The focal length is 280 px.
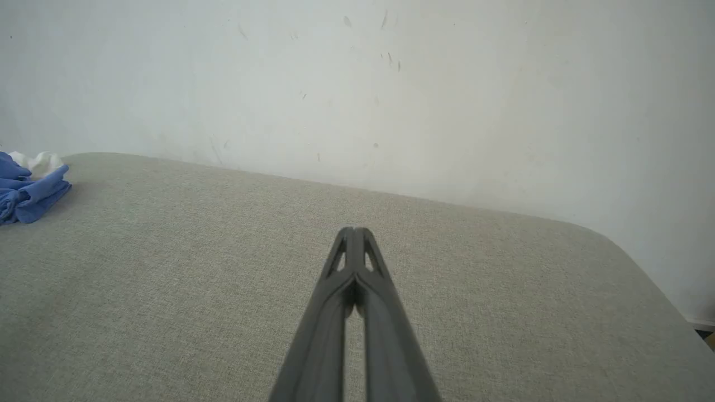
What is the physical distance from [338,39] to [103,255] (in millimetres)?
471

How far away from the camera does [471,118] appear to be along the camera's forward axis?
49.8 centimetres

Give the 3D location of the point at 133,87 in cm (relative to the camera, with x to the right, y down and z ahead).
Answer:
(-51.7, -30.6, 61.4)

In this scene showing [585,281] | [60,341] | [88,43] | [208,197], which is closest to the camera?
[60,341]

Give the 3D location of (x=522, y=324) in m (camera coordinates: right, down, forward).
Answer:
(0.164, 0.104, 0.270)

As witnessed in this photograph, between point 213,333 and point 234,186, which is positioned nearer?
point 213,333

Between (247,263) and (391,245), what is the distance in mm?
174

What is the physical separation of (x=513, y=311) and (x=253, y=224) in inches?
12.82

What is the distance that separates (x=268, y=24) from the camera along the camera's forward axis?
487 millimetres

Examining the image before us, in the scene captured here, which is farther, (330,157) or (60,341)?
(330,157)

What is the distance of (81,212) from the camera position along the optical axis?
36.7cm

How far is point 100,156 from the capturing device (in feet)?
1.790

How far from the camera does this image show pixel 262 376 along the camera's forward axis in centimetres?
21.9

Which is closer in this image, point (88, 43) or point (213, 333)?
point (213, 333)

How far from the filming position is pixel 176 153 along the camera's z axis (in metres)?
0.696

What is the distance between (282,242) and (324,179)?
32.0 centimetres

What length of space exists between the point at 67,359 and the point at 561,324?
455 mm

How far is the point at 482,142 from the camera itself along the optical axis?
1.697ft

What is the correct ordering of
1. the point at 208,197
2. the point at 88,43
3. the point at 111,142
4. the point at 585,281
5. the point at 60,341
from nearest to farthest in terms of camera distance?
the point at 60,341
the point at 585,281
the point at 208,197
the point at 88,43
the point at 111,142

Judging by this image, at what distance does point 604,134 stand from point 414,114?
33.2cm

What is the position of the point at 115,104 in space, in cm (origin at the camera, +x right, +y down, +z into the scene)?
(-59.1, -28.3, 65.0)

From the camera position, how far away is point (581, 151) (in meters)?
0.487

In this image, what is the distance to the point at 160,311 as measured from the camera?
25.5 centimetres
